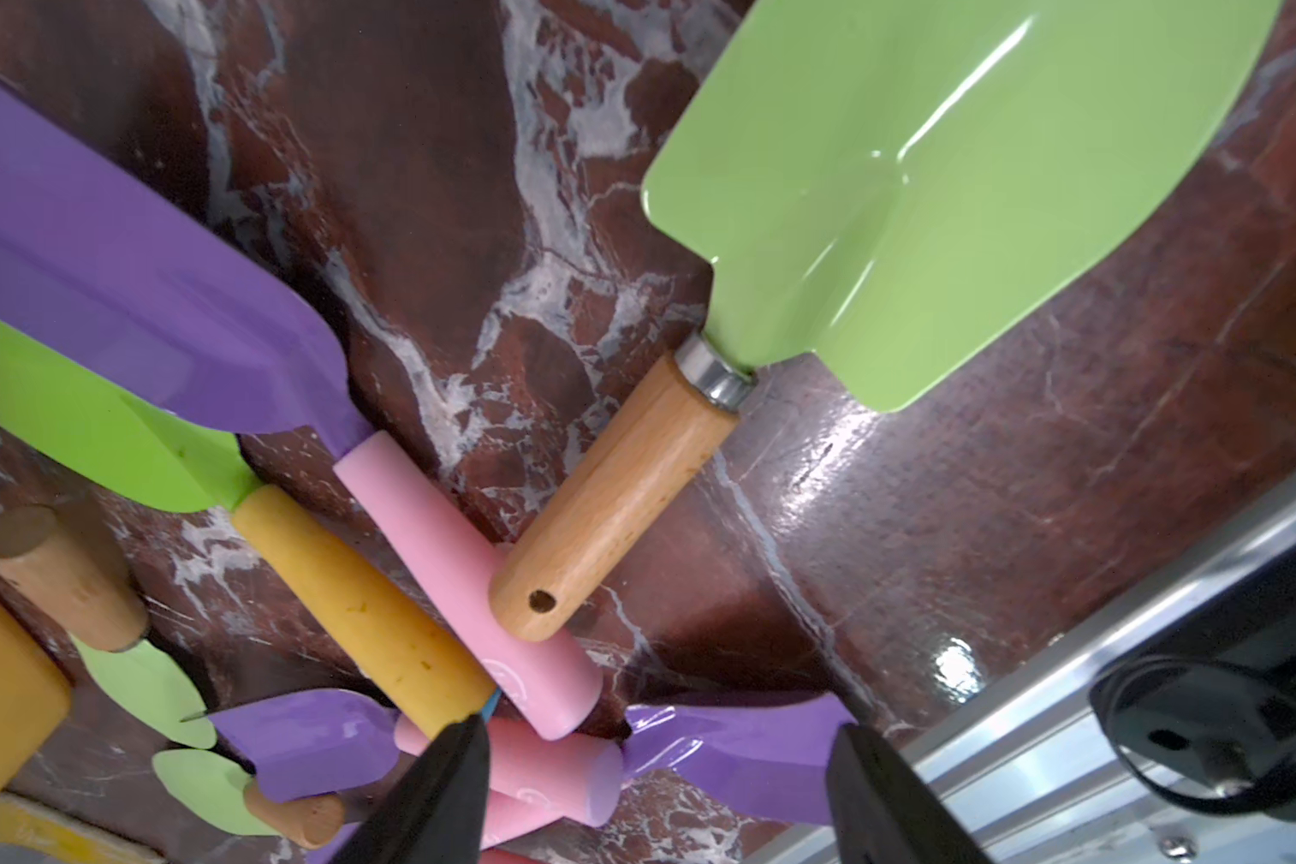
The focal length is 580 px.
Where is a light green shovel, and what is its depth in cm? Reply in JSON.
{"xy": [965, 151], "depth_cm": 10.1}
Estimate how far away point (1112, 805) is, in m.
0.189
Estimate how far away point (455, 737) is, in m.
0.087
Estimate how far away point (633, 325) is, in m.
0.139
